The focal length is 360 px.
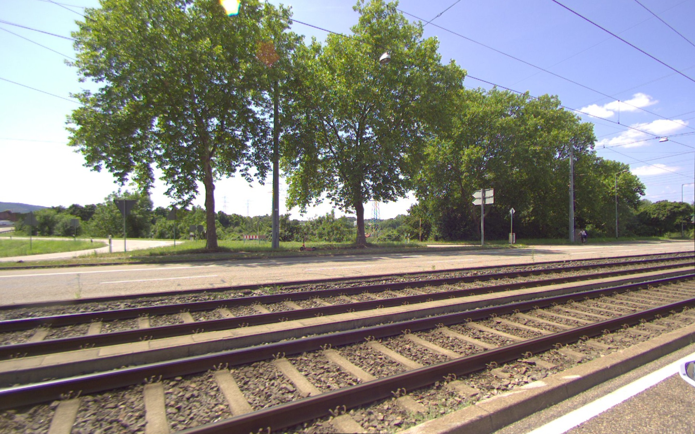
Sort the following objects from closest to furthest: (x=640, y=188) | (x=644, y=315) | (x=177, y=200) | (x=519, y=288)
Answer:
(x=644, y=315), (x=519, y=288), (x=177, y=200), (x=640, y=188)

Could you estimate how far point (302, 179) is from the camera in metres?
28.5

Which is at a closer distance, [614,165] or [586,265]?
[586,265]

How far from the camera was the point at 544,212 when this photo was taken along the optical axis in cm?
4404

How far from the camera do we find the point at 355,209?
2708cm

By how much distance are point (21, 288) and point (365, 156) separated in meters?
17.2

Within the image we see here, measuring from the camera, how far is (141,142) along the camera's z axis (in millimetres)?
21311

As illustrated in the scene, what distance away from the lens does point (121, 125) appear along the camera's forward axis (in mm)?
16652

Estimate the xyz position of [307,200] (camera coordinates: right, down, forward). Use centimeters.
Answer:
(-382, -167, 3224)

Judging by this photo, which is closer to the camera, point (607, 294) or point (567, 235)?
point (607, 294)

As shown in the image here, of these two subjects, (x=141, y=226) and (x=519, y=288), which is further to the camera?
(x=141, y=226)

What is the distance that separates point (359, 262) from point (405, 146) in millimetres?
16916

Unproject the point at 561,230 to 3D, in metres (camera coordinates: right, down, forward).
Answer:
(28.26, 1.37, 47.59)

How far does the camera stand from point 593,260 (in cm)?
1570

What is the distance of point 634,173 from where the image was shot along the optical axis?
164 ft

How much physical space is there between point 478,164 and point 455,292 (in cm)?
3765

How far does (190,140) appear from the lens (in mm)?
20719

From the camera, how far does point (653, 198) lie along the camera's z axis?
56.9m

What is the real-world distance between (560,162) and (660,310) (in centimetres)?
4120

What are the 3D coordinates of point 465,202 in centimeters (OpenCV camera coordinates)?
(1452, -210, 4492)

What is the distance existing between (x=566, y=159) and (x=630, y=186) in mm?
14827

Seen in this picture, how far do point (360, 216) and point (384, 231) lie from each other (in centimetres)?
1937

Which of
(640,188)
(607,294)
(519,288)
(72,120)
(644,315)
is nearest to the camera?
(644,315)
